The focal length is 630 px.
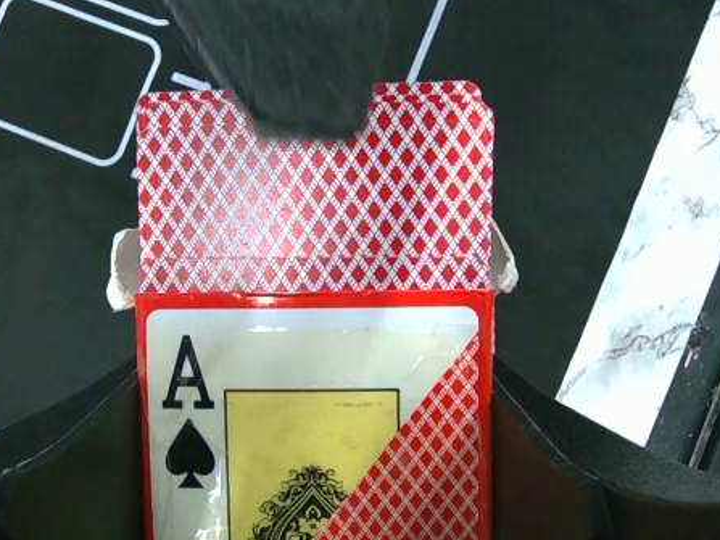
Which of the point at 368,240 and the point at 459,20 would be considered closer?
the point at 368,240

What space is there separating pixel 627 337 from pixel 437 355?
225mm

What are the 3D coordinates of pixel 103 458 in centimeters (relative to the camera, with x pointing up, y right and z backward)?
(-2.9, -3.9, -9.5)

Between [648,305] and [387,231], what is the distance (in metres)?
0.234

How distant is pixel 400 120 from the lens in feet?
0.367

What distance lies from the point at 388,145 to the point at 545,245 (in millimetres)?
213

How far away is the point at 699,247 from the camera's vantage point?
0.992 feet

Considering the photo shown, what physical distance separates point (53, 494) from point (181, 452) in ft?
0.111

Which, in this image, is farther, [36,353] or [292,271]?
[36,353]

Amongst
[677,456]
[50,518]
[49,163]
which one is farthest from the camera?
[49,163]

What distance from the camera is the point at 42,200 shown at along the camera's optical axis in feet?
1.066

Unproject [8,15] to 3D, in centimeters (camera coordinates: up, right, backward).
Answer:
(13.6, -18.7, -33.1)

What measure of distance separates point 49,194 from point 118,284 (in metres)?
0.244

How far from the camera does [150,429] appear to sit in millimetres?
113

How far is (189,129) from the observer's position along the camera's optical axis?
113mm

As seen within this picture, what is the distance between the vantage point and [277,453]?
111 mm

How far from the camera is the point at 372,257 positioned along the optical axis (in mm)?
111

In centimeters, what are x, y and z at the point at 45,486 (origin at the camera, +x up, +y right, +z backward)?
(-2.7, -3.9, -7.7)

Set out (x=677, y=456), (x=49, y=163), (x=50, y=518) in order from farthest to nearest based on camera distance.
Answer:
1. (x=49, y=163)
2. (x=677, y=456)
3. (x=50, y=518)

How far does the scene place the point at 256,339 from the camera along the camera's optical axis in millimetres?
111

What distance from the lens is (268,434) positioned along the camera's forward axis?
0.365ft

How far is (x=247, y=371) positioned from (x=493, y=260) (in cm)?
4.9
